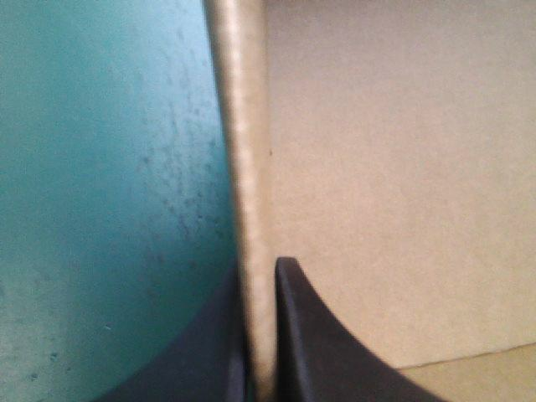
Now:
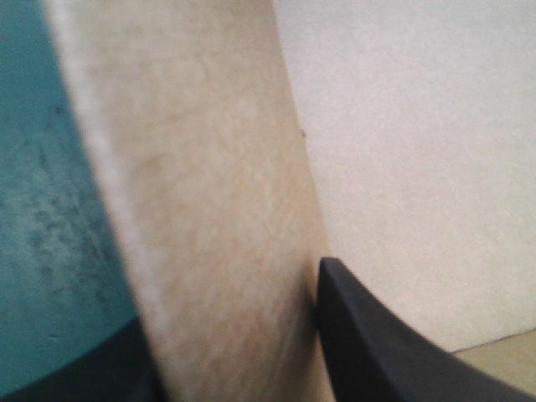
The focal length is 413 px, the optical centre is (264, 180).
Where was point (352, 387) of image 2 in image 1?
on the gripper
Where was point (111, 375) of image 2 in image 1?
on the gripper
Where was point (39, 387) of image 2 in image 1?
on the gripper
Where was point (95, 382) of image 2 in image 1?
on the gripper
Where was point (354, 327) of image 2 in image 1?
on the gripper
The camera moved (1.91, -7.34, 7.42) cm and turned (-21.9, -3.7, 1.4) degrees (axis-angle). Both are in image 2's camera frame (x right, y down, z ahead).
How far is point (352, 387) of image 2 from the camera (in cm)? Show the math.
Match in image 1: it moves with the camera, so can't triangulate
Estimated depth ≈ 8.4 cm
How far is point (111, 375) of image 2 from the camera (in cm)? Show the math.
Match in image 1: it moves with the camera, so can't triangulate
Estimated depth ≈ 6.4 cm
